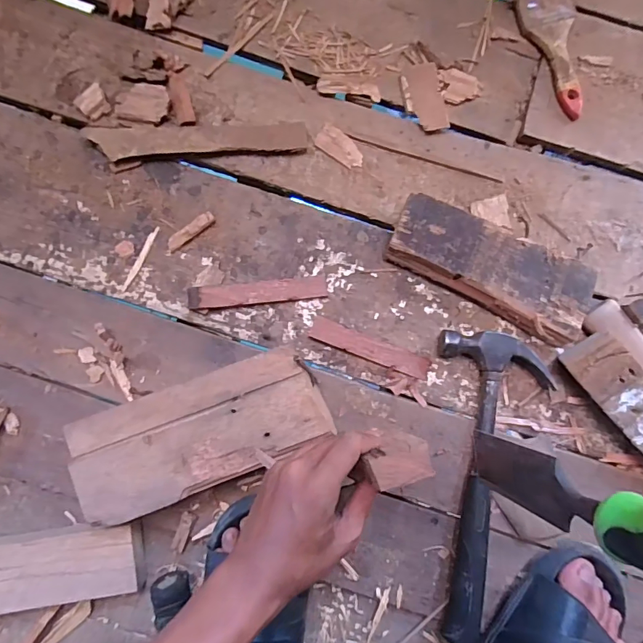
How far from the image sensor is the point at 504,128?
0.53 m

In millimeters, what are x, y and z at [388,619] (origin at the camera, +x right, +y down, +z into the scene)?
(71, 314, 467)

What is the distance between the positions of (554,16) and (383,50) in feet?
0.68

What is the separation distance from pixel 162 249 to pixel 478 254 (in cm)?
34.8

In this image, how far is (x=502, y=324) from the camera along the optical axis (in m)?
0.50

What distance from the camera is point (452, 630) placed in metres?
0.45

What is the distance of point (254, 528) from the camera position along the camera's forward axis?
1.163 ft

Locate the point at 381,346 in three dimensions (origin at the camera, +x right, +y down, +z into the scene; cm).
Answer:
(6.6, 2.8, 48.7)

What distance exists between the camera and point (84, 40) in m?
0.52

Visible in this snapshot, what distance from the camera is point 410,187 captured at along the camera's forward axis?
51.9 cm

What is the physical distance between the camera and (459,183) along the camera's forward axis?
0.52m

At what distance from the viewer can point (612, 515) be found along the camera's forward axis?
17.7cm

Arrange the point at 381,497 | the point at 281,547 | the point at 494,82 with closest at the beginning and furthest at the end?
the point at 281,547, the point at 381,497, the point at 494,82

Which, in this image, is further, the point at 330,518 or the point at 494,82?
the point at 494,82

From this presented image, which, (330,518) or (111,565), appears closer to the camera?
(330,518)

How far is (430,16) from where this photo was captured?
541 mm

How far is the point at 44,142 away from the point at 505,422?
611mm

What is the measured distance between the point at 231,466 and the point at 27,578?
0.23m

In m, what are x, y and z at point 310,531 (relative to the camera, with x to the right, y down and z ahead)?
(-0.009, 0.158, 0.334)

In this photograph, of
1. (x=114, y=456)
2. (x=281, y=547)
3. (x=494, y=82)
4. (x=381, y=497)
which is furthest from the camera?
(x=494, y=82)

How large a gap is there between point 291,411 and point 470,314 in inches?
9.09

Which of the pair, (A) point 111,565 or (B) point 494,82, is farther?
(B) point 494,82

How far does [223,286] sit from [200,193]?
11.6cm
